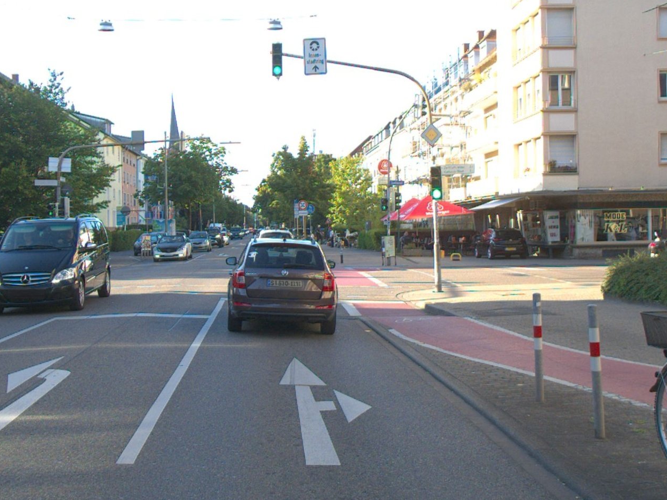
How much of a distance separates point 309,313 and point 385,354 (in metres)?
1.60

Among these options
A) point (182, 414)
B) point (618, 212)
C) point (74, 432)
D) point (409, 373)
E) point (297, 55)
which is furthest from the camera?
point (618, 212)

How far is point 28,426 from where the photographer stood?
21.8 ft

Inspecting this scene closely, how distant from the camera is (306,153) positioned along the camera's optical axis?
59073 millimetres

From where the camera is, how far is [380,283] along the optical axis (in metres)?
25.1

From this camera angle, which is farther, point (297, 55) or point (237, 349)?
point (297, 55)

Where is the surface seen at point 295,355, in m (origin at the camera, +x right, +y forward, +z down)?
(-0.50, 11.08, 1.30)

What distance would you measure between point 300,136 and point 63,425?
51961 millimetres

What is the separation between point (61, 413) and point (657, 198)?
122 ft

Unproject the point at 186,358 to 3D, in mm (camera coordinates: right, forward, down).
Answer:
(-1804, 10447, 1272)

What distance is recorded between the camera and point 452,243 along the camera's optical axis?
165 feet

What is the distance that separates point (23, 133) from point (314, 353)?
3757 centimetres

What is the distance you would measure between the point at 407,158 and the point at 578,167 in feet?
121

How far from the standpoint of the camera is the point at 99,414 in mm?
7129

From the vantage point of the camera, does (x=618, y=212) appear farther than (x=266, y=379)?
Yes

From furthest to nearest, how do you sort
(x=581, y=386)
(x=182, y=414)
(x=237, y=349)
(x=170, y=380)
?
(x=237, y=349), (x=170, y=380), (x=581, y=386), (x=182, y=414)

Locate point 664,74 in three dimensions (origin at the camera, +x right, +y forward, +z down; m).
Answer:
(15.41, 40.48, -7.84)

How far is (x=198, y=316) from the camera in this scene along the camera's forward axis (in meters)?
15.7

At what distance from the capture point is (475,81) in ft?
173

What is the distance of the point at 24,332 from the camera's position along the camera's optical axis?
43.6 feet

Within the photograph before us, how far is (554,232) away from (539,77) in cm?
702

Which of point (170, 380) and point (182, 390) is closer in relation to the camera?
point (182, 390)

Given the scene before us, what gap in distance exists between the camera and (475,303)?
17766 millimetres
